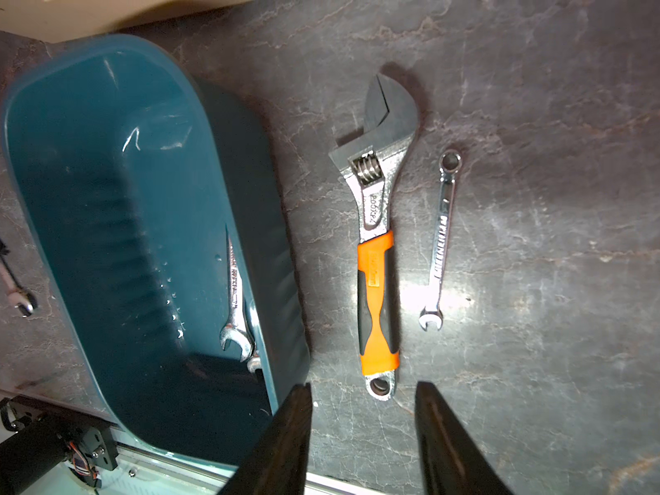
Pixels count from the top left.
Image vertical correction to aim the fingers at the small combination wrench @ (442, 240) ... up
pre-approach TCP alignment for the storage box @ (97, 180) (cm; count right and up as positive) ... (-20.2, +3.4)
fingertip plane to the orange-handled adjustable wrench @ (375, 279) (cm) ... 8.9
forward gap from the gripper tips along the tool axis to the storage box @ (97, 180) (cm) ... 14.5
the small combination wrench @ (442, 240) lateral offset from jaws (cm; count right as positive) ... +5.0
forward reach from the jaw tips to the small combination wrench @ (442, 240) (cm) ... 9.5
